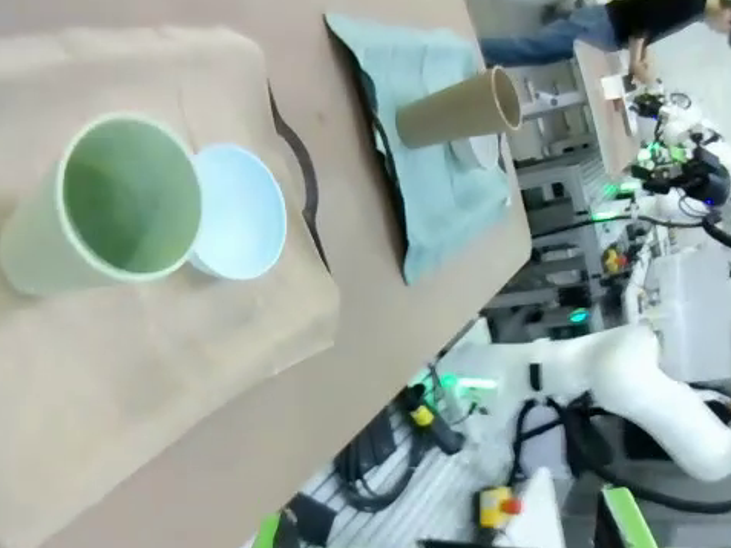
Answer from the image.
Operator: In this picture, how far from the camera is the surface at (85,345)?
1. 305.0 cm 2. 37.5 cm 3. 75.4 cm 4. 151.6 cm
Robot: 2. 37.5 cm
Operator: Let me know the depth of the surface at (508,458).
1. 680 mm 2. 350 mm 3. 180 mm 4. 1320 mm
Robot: 4. 1320 mm
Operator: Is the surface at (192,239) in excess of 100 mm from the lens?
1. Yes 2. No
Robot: 1. Yes
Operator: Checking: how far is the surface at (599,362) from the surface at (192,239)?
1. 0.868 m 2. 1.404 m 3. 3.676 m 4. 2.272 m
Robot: 1. 0.868 m
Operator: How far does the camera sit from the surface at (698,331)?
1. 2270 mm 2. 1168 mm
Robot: 1. 2270 mm
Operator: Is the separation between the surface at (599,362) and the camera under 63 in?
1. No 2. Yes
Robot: 2. Yes
